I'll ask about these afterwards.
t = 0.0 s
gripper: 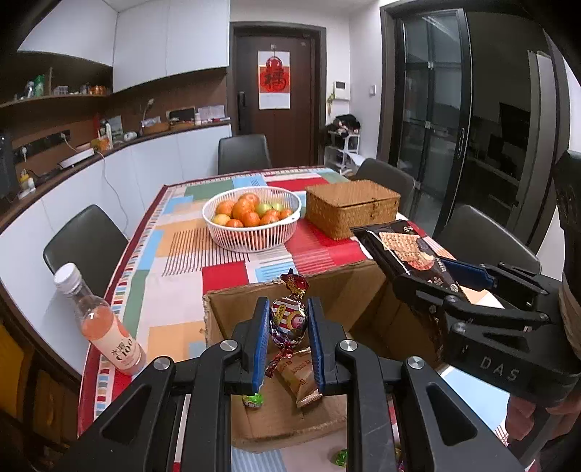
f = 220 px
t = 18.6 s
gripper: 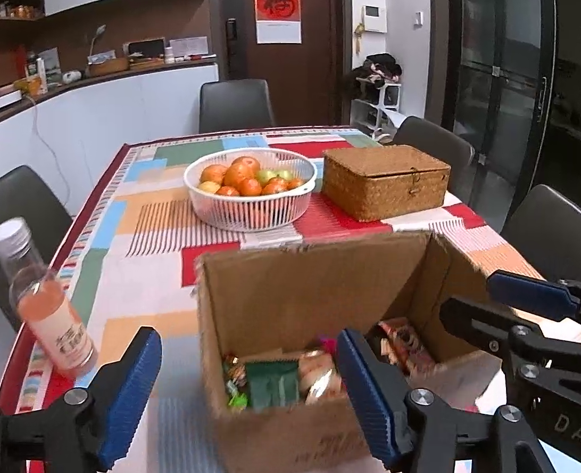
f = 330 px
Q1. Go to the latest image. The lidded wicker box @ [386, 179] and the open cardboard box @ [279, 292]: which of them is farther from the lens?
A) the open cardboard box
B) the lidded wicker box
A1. B)

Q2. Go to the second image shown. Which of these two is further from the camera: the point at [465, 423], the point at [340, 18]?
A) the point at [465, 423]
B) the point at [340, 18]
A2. B)

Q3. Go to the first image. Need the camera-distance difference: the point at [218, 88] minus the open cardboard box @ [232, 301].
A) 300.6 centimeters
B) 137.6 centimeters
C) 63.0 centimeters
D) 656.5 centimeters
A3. B)

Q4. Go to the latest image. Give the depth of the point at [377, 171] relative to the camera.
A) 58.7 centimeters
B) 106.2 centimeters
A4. A)

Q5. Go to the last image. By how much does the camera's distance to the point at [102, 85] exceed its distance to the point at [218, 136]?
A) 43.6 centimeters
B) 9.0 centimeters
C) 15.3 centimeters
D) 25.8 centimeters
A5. A)

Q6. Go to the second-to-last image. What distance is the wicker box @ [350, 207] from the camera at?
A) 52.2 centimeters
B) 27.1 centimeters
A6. A)

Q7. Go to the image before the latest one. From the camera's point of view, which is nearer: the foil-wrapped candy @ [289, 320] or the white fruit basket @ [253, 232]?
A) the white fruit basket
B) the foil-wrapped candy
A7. B)

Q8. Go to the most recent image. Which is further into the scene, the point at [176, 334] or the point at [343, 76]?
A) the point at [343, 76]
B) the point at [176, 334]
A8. A)

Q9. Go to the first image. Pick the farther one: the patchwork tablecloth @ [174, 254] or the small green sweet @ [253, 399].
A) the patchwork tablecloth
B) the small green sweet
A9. A)

